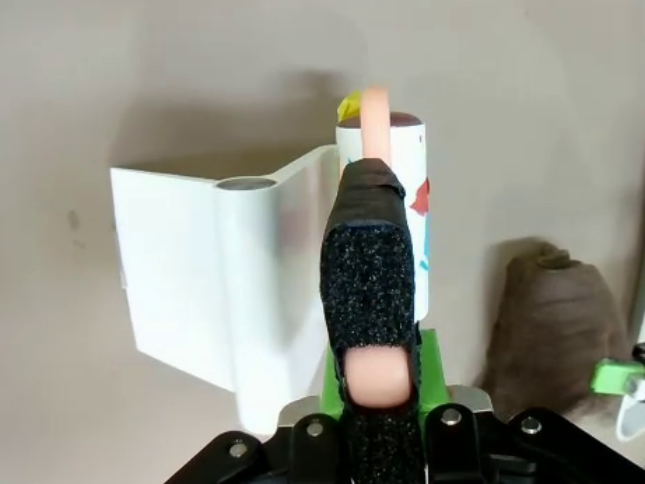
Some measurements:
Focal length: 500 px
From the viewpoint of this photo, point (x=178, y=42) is 0.236 metres away.
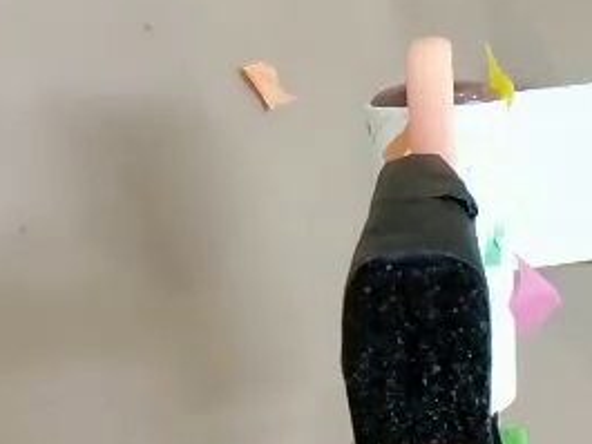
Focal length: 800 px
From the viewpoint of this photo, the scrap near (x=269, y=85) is 0.342 metres away.
